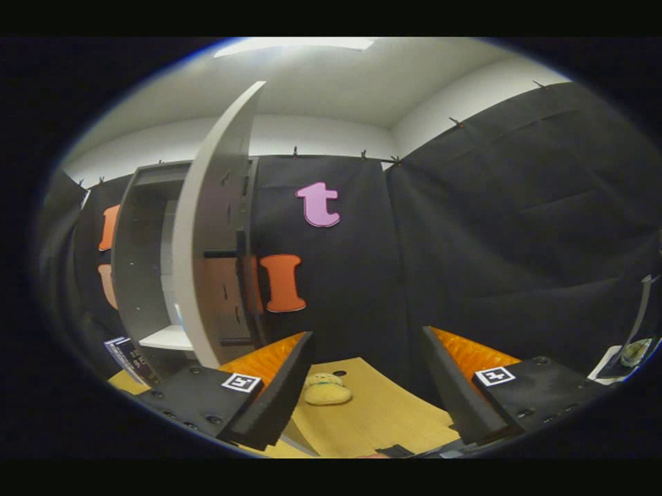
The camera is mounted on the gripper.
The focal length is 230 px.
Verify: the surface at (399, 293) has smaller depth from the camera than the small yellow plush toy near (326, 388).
No.
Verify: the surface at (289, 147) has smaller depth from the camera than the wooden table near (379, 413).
No.
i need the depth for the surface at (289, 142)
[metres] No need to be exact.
2.56 m.
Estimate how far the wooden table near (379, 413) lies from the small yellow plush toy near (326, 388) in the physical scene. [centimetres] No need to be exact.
Approximately 22 cm.
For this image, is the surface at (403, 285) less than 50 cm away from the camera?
No.
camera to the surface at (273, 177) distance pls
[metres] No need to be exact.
That's 1.12 m.
